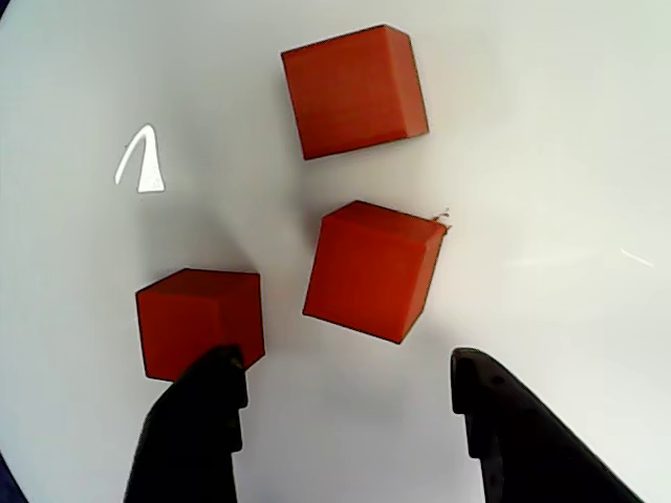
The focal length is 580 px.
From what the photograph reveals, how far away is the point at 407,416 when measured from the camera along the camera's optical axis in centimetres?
13.2

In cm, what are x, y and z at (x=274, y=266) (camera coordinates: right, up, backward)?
(-2.4, -0.4, -13.4)

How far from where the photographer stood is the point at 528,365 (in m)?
0.122

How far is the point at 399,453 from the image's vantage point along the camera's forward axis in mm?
135

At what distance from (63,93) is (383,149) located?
0.336 ft

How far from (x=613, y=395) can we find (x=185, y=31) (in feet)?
0.446

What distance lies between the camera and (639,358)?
0.376 feet

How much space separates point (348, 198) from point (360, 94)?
0.095 ft

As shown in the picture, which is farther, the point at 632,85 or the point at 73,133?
the point at 73,133

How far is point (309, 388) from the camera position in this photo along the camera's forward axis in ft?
0.451

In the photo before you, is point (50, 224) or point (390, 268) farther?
point (50, 224)

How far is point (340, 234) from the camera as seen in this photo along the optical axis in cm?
10.8

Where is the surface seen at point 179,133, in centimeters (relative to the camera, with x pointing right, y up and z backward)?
(-4.9, 2.9, -13.4)

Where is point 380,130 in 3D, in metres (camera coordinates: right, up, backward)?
(0.000, 0.022, -0.104)

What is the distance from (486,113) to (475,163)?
0.011 metres

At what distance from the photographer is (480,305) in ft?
0.400

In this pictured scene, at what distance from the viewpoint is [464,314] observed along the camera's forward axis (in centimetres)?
12.3

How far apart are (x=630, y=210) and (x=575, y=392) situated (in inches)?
1.68

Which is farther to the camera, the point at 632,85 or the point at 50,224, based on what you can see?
the point at 50,224

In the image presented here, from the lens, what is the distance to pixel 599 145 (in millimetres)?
109
